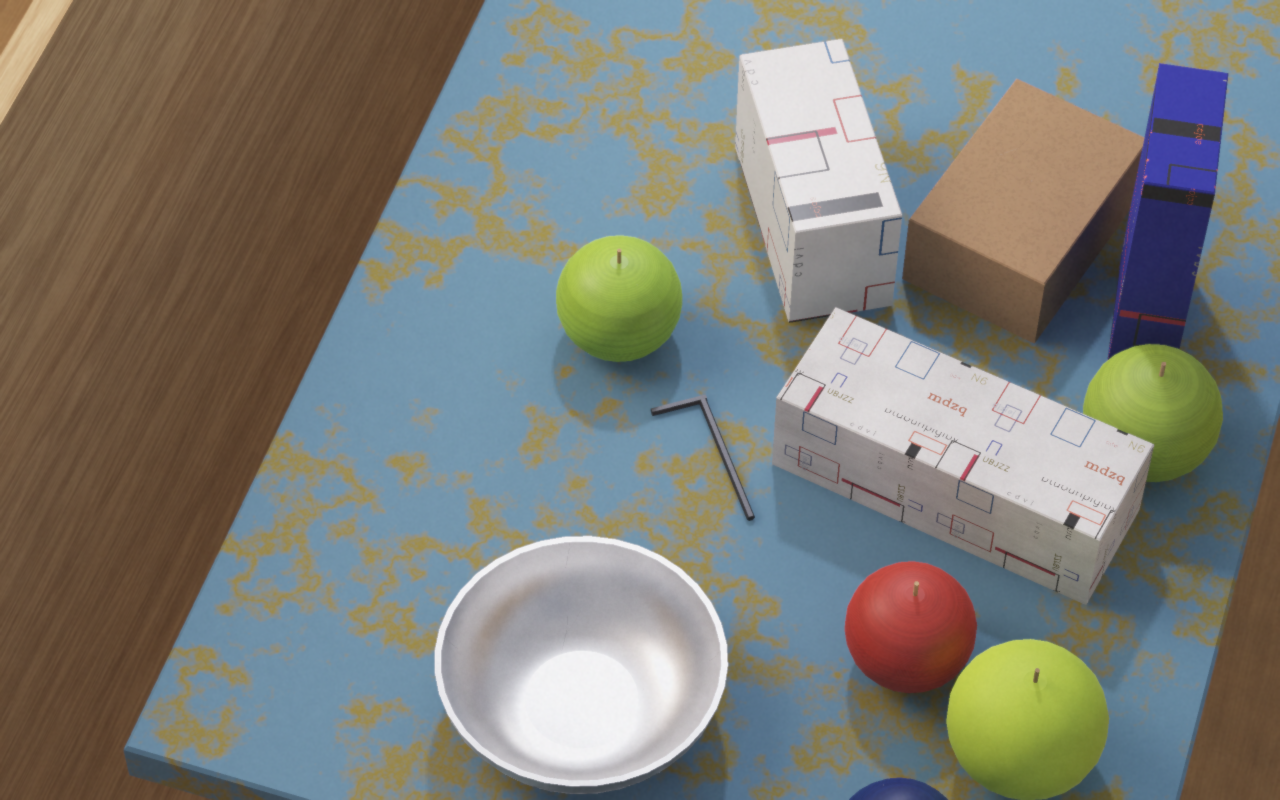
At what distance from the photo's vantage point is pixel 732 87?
6.458 ft

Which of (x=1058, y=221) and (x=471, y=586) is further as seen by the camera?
(x=1058, y=221)

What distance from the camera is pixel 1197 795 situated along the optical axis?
264.9 centimetres

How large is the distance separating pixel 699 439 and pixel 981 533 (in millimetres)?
169

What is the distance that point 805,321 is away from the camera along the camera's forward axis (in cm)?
186.4

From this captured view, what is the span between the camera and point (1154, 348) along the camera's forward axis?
5.820 ft

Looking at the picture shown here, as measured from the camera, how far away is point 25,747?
78.43 inches

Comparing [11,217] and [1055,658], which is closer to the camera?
[1055,658]

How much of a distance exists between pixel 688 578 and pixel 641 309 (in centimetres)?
17.1

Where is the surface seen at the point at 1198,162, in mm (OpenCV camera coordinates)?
(292, -124, 1720)

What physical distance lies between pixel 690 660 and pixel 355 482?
0.724 feet

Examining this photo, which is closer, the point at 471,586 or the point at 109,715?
the point at 471,586

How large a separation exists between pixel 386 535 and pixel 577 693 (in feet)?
0.478

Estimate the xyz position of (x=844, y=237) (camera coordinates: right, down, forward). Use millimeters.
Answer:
(113, -90, 1810)

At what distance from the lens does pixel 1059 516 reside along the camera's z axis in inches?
67.30

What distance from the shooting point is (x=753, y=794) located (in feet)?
5.520

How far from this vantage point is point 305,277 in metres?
2.306

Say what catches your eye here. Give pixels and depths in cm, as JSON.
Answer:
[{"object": "bowl", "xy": [581, 664], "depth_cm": 172.3}]
